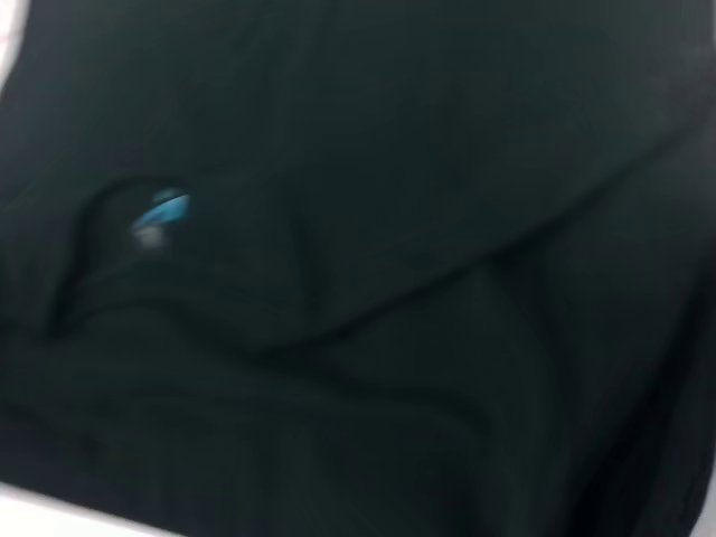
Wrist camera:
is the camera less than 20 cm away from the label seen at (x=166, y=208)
No

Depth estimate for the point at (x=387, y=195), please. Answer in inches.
Its depth is about 12.1 in.

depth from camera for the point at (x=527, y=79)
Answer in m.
It's roughly 0.294 m from the lens.

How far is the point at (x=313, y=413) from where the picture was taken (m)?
Maybe 0.279 m.

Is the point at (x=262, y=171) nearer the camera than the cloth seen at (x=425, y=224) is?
No

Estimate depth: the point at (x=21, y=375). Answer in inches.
15.1 in, roughly.

